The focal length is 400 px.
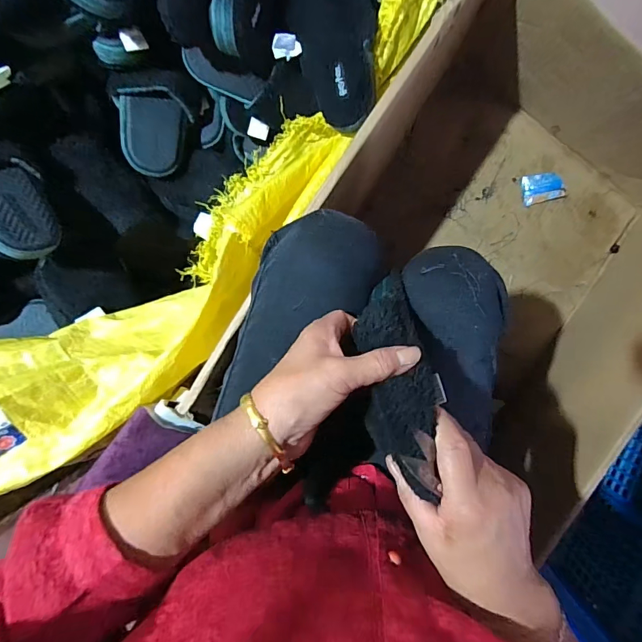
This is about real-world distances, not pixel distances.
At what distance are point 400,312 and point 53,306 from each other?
0.491 m

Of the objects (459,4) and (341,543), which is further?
(459,4)

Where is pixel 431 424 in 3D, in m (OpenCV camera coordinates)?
(0.073, 0.067, 0.249)

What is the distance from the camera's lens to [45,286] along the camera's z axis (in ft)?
1.859

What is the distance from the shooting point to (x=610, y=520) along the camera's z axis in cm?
53.2

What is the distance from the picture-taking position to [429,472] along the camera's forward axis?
237 millimetres

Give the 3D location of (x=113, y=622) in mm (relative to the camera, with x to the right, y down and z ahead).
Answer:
(-119, 177, 247)

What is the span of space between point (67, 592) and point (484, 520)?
22.9 centimetres

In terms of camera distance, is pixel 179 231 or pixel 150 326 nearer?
pixel 150 326

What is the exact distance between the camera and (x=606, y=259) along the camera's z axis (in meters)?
0.725

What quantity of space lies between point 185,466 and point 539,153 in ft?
2.551

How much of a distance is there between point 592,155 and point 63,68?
2.709 feet

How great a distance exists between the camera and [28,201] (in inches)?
20.13

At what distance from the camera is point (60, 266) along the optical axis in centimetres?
57.0

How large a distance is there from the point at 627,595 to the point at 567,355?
0.340m

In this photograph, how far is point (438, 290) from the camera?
330mm

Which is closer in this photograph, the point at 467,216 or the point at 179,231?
the point at 179,231

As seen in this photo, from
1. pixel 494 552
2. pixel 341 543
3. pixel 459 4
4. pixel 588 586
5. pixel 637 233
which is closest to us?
pixel 494 552

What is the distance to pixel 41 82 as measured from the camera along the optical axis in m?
0.513

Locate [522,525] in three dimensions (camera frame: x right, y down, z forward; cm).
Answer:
(13.2, 13.3, 24.4)

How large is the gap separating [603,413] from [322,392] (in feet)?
1.481

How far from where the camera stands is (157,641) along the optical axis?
202mm

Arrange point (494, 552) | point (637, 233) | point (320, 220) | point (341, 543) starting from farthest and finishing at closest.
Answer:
point (637, 233)
point (320, 220)
point (341, 543)
point (494, 552)
